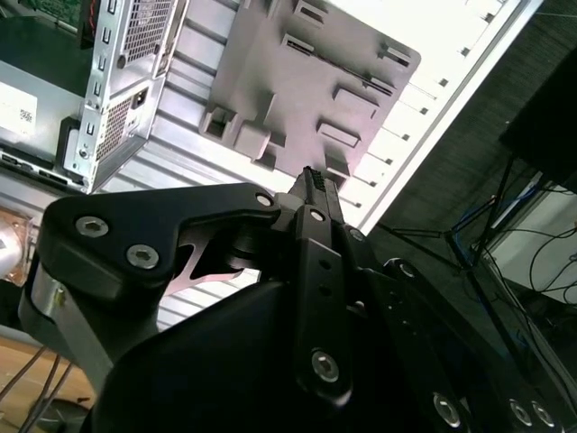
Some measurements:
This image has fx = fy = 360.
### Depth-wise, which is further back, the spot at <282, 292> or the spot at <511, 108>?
The spot at <511, 108>

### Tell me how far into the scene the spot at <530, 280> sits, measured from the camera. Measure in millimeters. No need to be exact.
Roughly 1508mm

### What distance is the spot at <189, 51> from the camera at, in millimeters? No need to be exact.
Roughly 432mm

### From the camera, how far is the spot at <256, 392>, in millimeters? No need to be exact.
Roughly 61mm

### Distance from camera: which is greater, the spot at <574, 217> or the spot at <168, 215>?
The spot at <574, 217>

